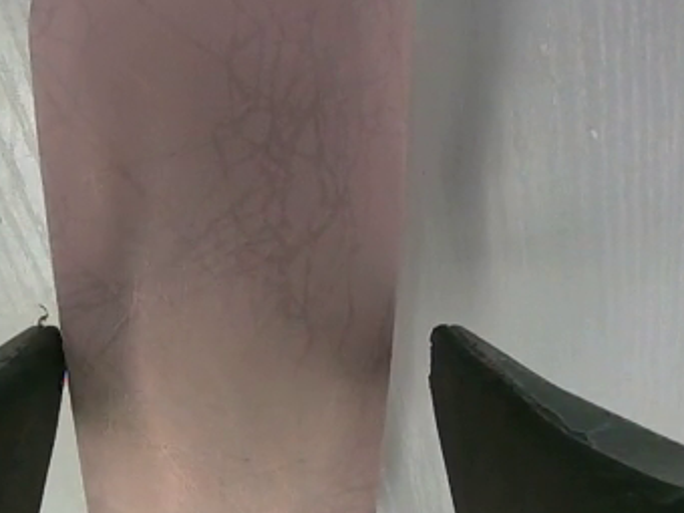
what sideways move puts the gripper in line with the pink case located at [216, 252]? -> 0.4 cm to the left
Estimate how far from the lens the pink case is. -> 12.7 cm
